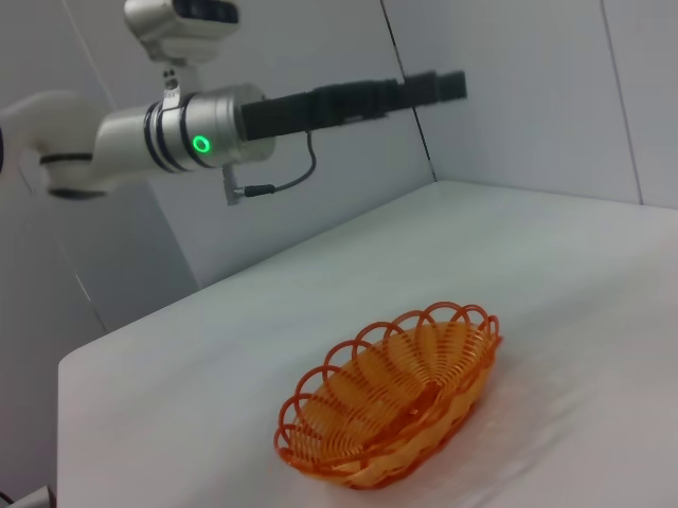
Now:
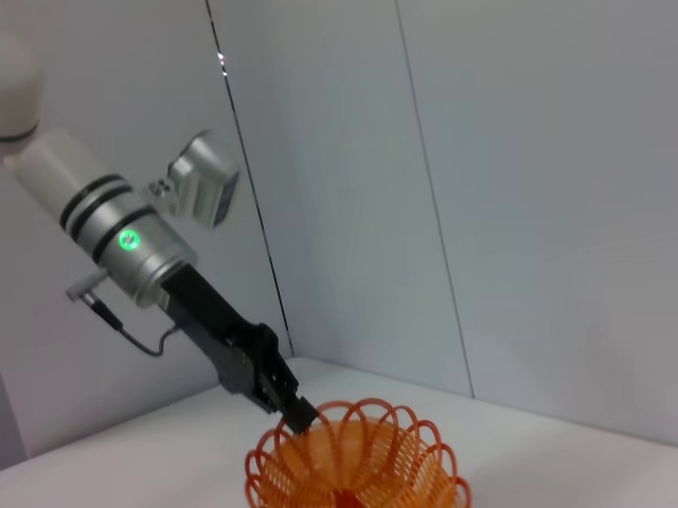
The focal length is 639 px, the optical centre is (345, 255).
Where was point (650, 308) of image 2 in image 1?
out of view
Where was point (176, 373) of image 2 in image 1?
[321, 205]
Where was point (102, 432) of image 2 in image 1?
[261, 263]
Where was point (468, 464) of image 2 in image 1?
[639, 270]
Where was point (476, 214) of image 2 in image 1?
out of view
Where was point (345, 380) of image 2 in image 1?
[492, 199]
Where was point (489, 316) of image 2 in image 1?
[663, 110]
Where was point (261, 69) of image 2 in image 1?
out of view
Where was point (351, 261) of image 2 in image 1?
[493, 69]
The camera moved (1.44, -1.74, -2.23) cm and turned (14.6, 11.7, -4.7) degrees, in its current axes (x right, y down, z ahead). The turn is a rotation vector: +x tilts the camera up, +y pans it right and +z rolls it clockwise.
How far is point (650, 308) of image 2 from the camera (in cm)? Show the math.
Same point in image 1: out of view, so can't triangulate
Depth by eye ≈ 49.5 cm
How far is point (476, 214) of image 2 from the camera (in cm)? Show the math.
Same point in image 1: out of view, so can't triangulate
Depth by eye ≈ 61.4 cm
